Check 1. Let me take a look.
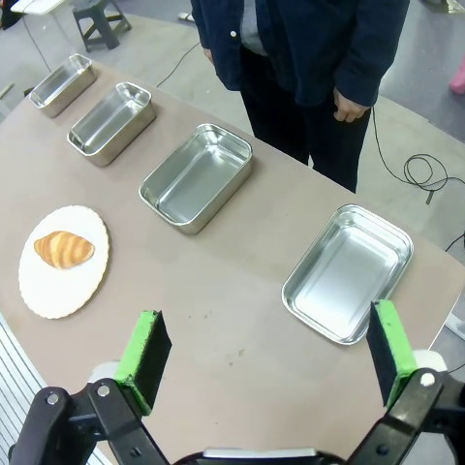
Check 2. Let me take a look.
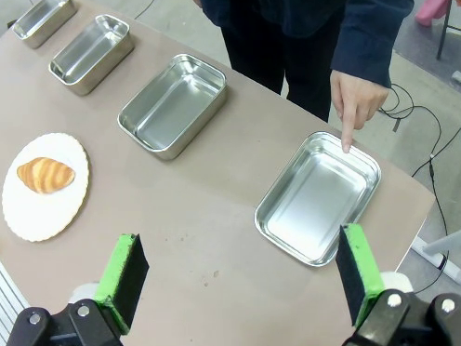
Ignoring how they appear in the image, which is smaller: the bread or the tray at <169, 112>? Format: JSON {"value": "bread"}
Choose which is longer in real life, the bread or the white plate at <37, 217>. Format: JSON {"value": "white plate"}
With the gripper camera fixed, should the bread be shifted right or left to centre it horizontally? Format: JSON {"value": "right"}
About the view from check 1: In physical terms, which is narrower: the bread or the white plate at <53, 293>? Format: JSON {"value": "bread"}
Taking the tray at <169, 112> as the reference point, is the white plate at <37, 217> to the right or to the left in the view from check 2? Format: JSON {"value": "left"}
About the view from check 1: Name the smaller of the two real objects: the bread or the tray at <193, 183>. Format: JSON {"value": "bread"}
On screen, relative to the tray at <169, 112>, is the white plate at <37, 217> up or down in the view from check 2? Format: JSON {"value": "down"}
